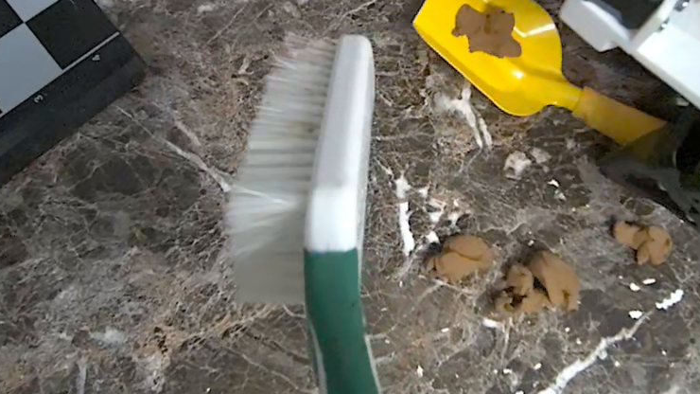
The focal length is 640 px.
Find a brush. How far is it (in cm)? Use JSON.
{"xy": [300, 185], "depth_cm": 13.2}
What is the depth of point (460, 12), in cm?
35.8
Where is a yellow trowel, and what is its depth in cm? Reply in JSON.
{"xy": [482, 23], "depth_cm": 35.7}
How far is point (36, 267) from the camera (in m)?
0.30
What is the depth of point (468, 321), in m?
0.32
